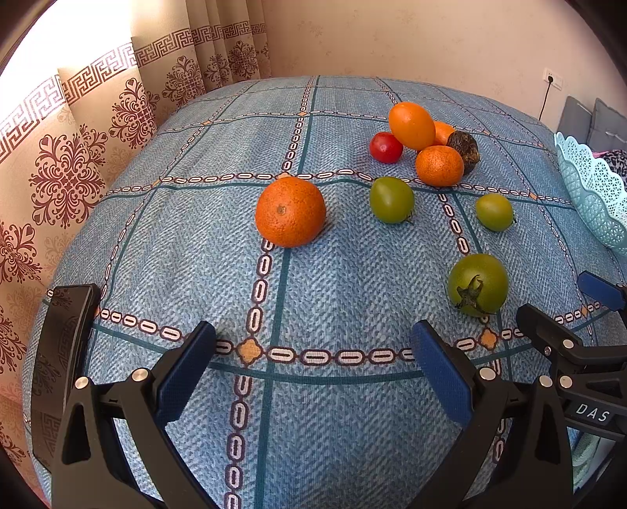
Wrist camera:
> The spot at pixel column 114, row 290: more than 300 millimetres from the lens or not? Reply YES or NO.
NO
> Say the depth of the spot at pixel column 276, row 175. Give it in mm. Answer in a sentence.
The depth is 184 millimetres.
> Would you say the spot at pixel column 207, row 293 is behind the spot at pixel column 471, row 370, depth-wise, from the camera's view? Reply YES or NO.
YES
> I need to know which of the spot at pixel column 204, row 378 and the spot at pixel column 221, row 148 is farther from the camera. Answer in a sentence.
The spot at pixel column 221, row 148 is further.
